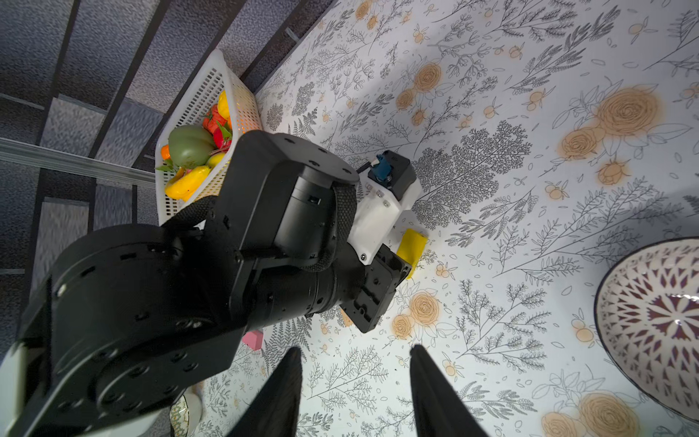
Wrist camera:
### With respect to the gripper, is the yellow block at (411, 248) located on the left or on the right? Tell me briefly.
Right.

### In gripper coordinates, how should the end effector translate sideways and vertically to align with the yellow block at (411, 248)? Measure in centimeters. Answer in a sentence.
Go 7.4 cm right and 8.6 cm down.

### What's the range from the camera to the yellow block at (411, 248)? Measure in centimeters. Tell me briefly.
Roughly 32.0 cm.

